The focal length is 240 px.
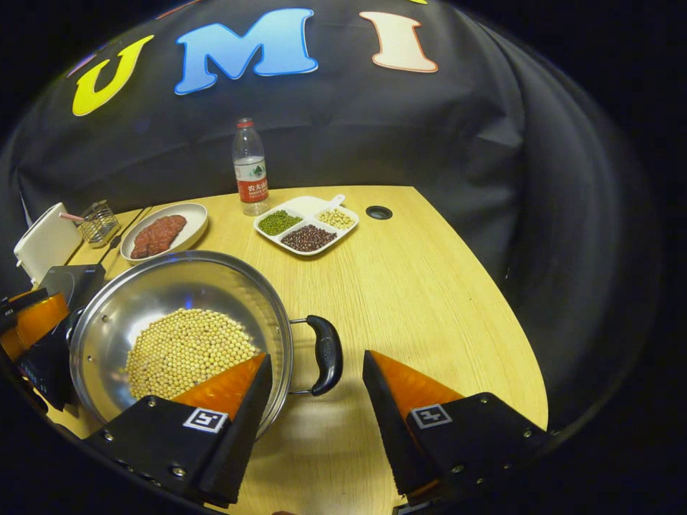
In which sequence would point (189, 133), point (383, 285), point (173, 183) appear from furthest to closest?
point (173, 183)
point (189, 133)
point (383, 285)

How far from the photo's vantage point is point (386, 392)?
95 mm

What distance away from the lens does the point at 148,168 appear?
1.317ft

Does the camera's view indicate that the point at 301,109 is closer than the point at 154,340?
No

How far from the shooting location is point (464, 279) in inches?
12.72

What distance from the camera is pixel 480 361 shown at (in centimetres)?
21.6

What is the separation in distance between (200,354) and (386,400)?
0.682 ft

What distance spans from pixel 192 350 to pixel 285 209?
13.06 inches

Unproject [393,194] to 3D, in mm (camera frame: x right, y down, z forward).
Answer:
(126, -172, 534)

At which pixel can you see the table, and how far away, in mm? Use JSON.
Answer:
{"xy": [425, 287], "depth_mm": 309}

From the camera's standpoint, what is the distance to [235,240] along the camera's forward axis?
377 millimetres

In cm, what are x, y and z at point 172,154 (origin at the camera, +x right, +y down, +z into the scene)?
(-42.0, -30.7, 40.4)

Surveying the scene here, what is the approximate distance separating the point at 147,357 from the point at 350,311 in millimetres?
262

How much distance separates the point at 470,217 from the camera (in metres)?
0.584

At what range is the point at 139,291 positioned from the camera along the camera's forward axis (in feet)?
0.672

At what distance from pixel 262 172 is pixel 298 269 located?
234 millimetres

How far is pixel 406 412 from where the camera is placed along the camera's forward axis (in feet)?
0.252

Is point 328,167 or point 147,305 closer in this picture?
point 147,305
